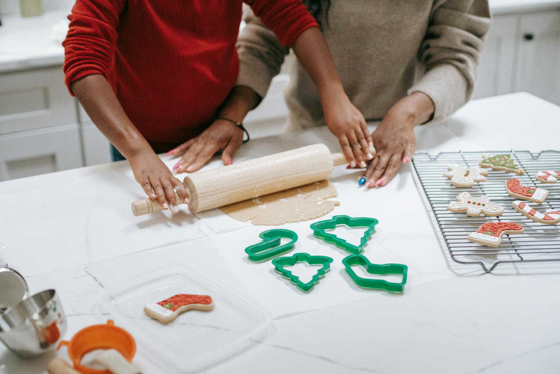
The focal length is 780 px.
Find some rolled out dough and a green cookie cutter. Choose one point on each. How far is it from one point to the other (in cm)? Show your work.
Rolled out dough: pixel (286, 205), depth ≈ 126.3 cm
Green cookie cutter: pixel (349, 223), depth ≈ 119.2 cm
Gap across the image ≈ 9.9 cm
Depth gap = 126.3 − 119.2 = 7.1 cm
Straight-line distance = √(gap across the image² + depth gap²) = √(9.9² + 7.1²) = 12.2 cm
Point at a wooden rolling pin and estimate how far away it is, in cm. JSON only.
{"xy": [253, 179], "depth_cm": 125.5}
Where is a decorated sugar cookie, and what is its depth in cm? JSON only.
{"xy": [177, 306], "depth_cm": 101.2}
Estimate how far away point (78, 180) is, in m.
1.332
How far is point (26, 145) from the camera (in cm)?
187.9
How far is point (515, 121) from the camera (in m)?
1.552
